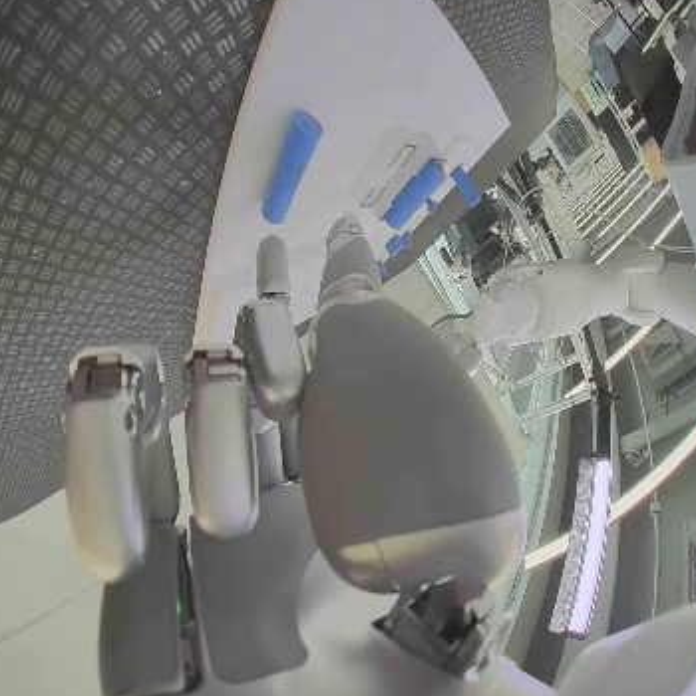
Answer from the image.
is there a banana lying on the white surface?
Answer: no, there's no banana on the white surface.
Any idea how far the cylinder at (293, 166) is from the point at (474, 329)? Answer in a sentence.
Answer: The Euclidean distance from the cylinder at (293, 166) to the point at (474, 329) measures 41.1 cm.
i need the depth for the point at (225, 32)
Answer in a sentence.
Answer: From the viewpoint of this photo, the point at (225, 32) is 5.6 cm away.
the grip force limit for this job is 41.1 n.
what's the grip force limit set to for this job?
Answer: the grip force limit is 41.1 n.
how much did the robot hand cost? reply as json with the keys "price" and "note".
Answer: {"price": null, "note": "can't tell the price from a photo"}
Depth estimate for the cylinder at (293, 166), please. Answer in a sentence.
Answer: The camera is separated from the cylinder at (293, 166) by 10.6 cm.
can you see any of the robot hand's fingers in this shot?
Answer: yes, several of them
